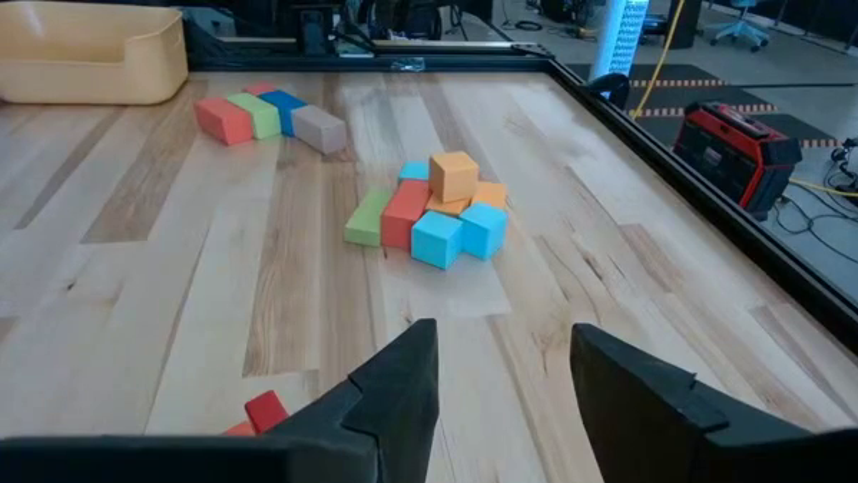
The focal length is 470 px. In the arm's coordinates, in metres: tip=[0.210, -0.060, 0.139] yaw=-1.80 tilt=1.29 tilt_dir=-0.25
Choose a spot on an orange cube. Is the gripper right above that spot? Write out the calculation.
Orange cube: at (453, 175)
Spot straight below the gripper: below the image
Error right in the image: about -0.013 m
Error up in the image: about 0.255 m
Image right, in the arm's axes = (cos(yaw), sin(yaw)) = (cos(-1.80), sin(-1.80)) = (-0.227, -0.974)
Image up, in the arm's axes = (-sin(yaw), cos(yaw)) = (0.974, -0.227)
Move = error right * image right + error up * image up = -0.013 * (-0.227, -0.974) + 0.255 * (0.974, -0.227) = (0.251, -0.045) m
Target = tip + move = (0.210, -0.060) + (0.251, -0.045) = (0.461, -0.105) m
Length of the move = sqrt(0.251^2 + (-0.045)^2) = 0.255 m
Lined up (within 0.02 m)? 0.255 >= 0.02, so no
